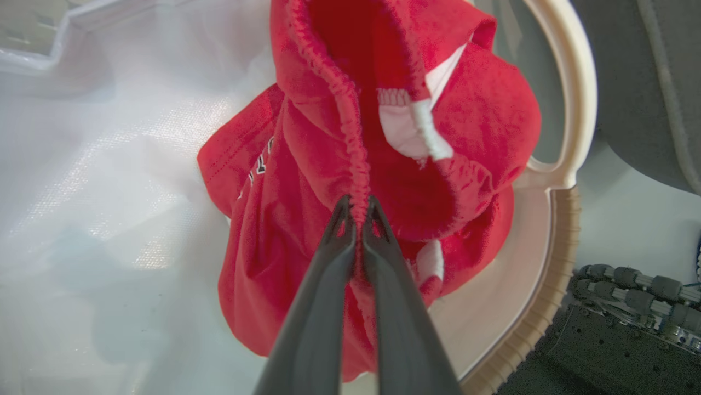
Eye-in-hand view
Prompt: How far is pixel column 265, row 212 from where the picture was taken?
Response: I'd say 141 millimeters.

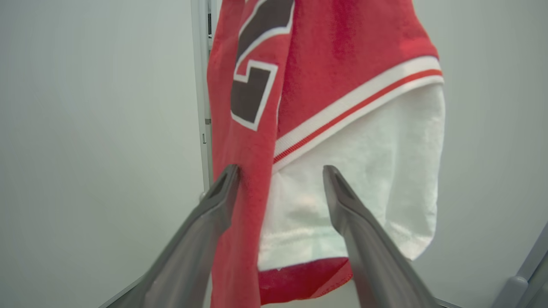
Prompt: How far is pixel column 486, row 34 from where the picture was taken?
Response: I'd say 401 millimeters.

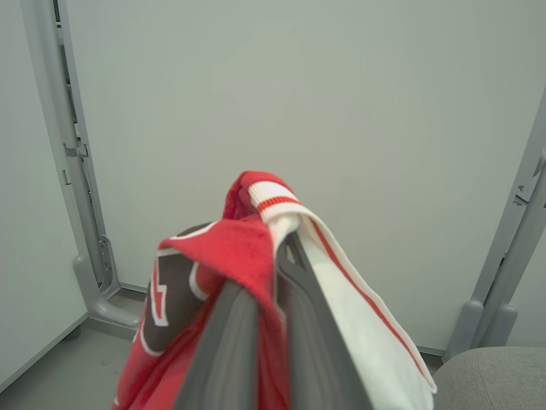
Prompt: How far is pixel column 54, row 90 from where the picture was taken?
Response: I'd say 556 millimeters.

